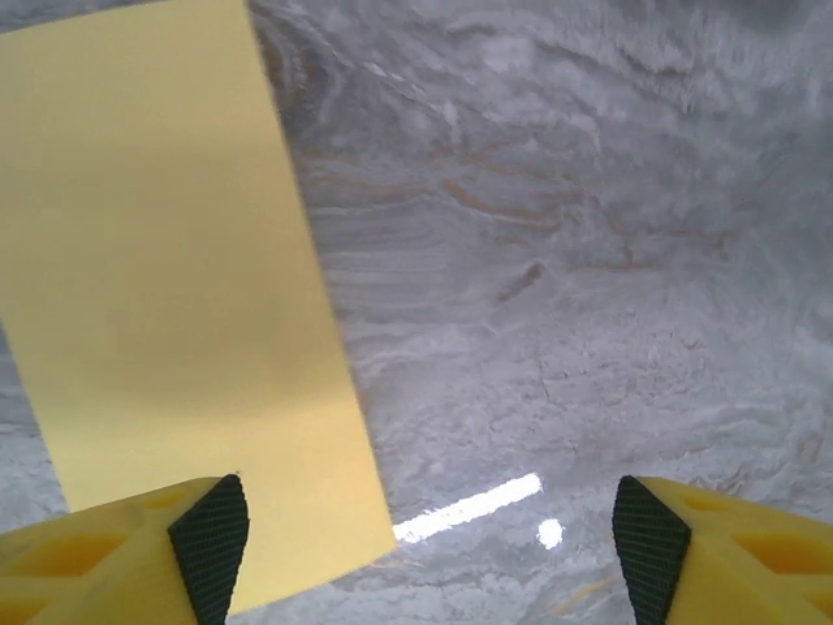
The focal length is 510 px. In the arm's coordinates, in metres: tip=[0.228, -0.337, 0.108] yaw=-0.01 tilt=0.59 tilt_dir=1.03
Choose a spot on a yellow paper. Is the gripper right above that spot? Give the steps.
Yellow paper: pixel (169, 322)
Going straight down, the gripper lands at: (347, 429)
Offset right in the picture ≈ -0.057 m
Offset up in the picture ≈ 0.036 m
Picture right, in the arm's axes = (cos(yaw), sin(yaw)) = (cos(-0.01), sin(-0.01)) = (1.000, -0.010)
Picture up, in the arm's axes = (-sin(yaw), cos(yaw)) = (0.010, 1.000)
Move = offset right × picture right + offset up × picture up = -0.057 × (1.000, -0.010) + 0.036 × (0.010, 1.000) = (-0.057, 0.037) m
Goal = tip + move = (0.228, -0.337) + (-0.057, 0.037) = (0.171, -0.300) m
Length of the move = √((-0.057)² + 0.037²) = 0.068 m
Lined up (within 0.02 m)? 0.068 ≥ 0.02, so no
